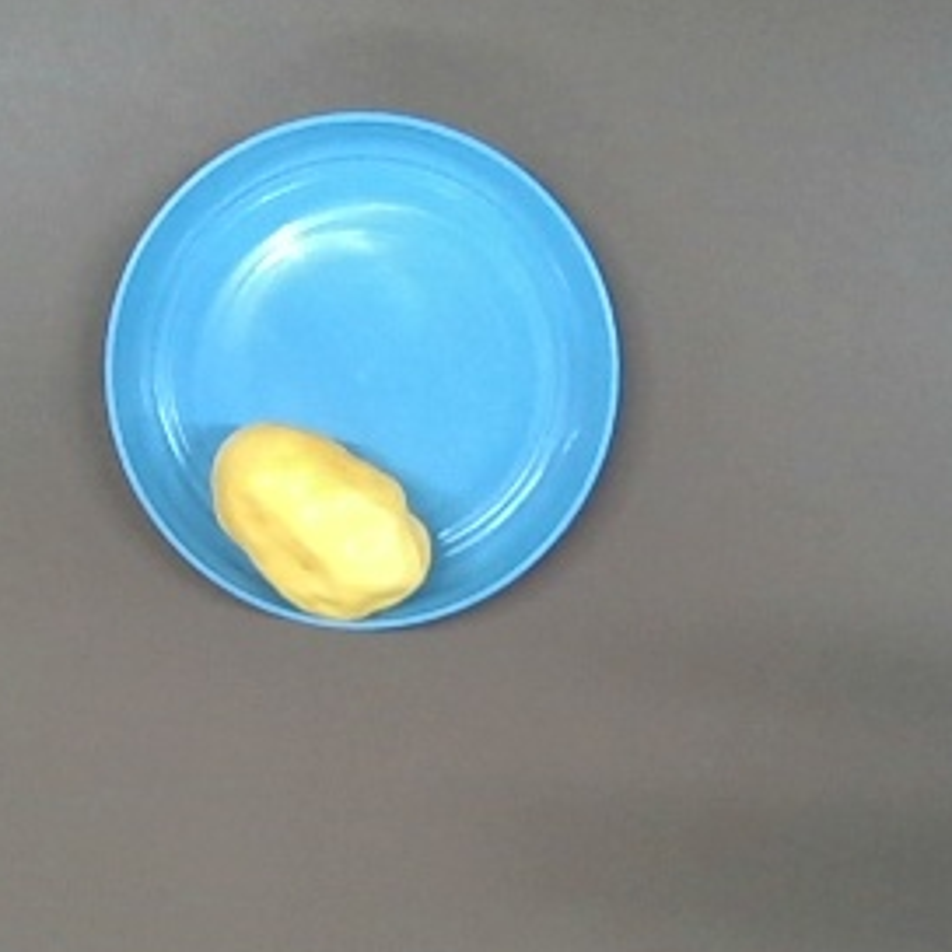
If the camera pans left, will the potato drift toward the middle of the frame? Yes.
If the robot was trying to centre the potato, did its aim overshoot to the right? Yes.
